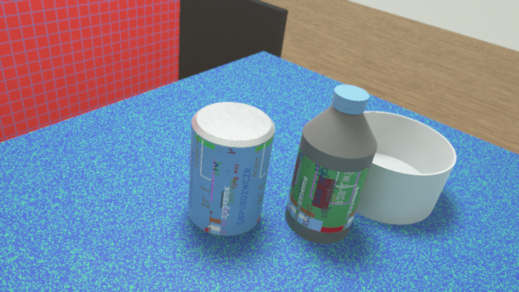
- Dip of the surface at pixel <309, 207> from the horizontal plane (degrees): 90
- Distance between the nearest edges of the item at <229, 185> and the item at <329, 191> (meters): 0.026
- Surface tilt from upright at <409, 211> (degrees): 1
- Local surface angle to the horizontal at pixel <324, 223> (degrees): 90
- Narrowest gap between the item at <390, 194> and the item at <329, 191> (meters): 0.008
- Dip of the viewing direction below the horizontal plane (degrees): 33
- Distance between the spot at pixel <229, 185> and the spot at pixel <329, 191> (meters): 0.089
